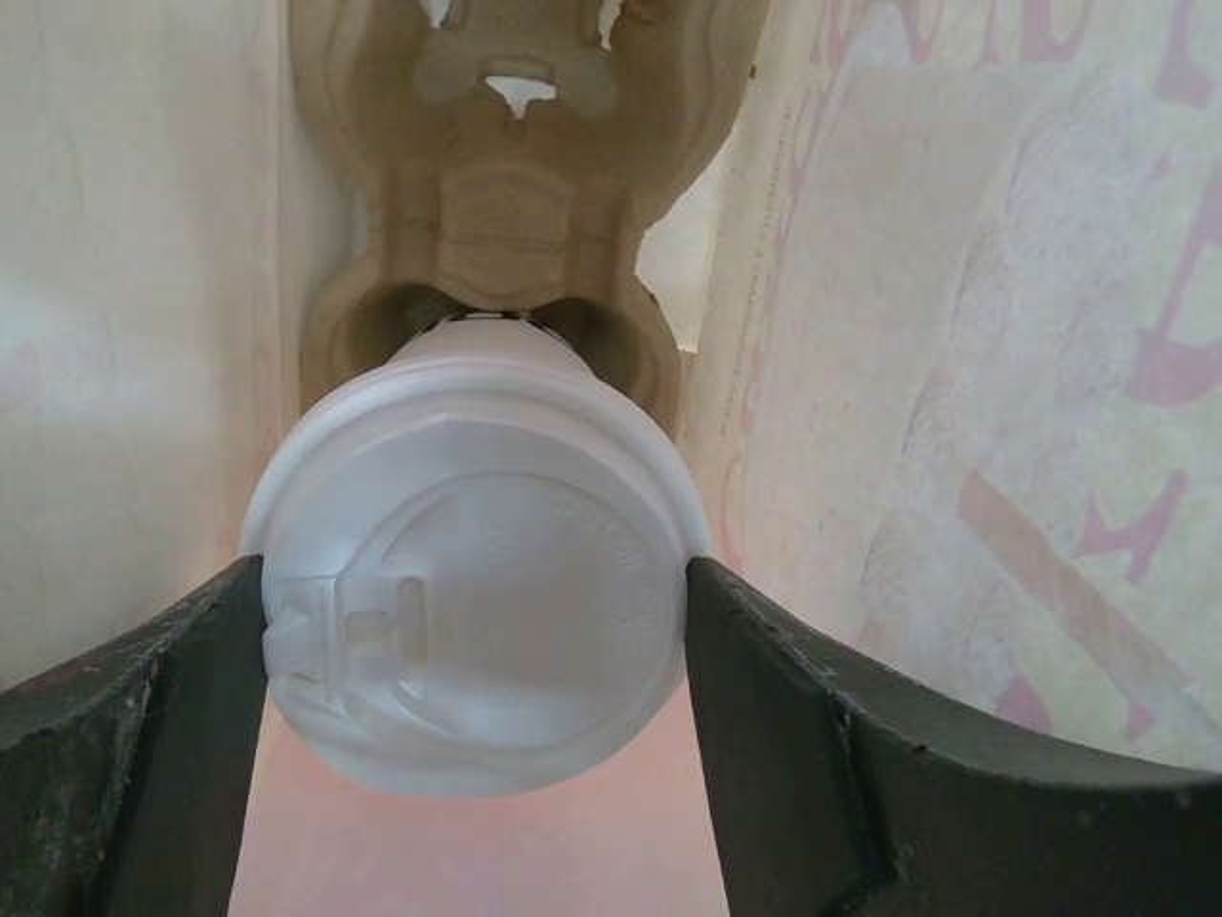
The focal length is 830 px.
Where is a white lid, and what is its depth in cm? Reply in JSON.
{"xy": [478, 520], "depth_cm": 12.8}
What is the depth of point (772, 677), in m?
0.104
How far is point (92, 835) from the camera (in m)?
0.079
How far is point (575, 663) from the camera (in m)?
0.135
